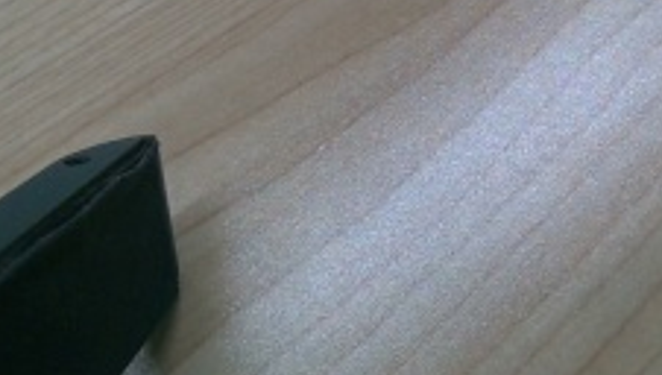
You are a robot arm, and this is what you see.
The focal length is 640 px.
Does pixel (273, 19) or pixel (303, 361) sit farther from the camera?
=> Pixel (273, 19)
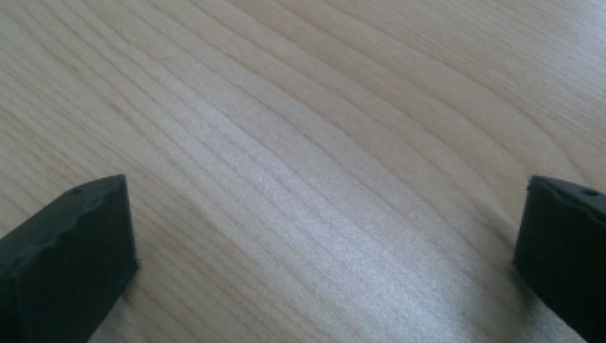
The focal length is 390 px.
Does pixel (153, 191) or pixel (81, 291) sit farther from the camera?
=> Pixel (153, 191)
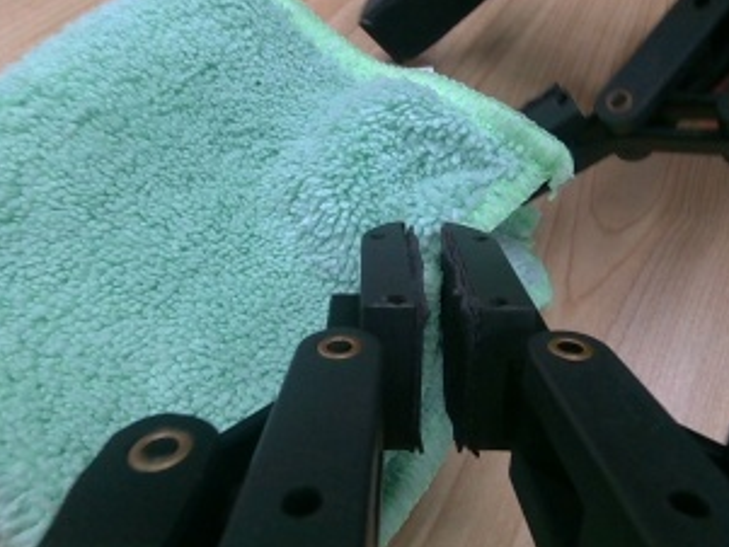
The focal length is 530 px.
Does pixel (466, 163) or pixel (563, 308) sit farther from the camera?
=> Pixel (563, 308)
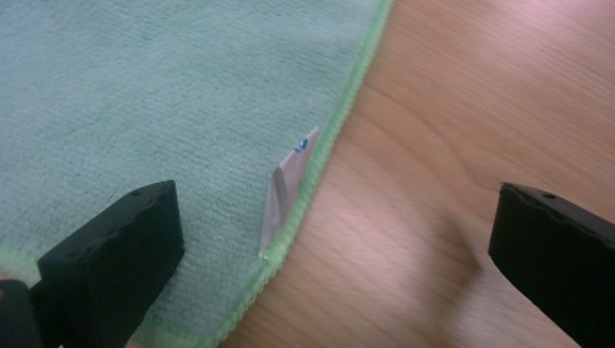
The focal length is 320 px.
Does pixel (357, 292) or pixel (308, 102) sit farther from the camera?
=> Pixel (308, 102)
